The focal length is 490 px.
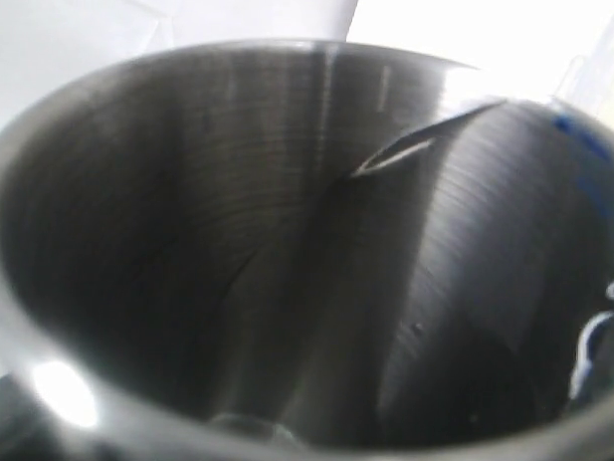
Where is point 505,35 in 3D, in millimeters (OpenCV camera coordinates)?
(149, -147, 367)

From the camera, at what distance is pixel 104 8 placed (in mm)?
377

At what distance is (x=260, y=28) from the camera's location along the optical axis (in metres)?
0.466

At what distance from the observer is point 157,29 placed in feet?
1.323

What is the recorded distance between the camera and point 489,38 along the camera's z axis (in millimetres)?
376

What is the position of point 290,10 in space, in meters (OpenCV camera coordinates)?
(-0.017, -0.222, 0.487)

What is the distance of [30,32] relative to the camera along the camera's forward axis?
34.4cm

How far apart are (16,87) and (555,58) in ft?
1.208

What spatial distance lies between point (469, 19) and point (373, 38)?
11.2 cm

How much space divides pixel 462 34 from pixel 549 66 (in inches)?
3.71

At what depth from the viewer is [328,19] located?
20.44 inches

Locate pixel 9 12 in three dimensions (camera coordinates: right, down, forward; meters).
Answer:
(-0.206, -0.151, 0.335)

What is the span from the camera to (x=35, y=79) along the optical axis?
1.136 feet

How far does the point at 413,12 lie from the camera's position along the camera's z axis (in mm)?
457

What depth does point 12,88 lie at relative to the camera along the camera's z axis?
13.26 inches
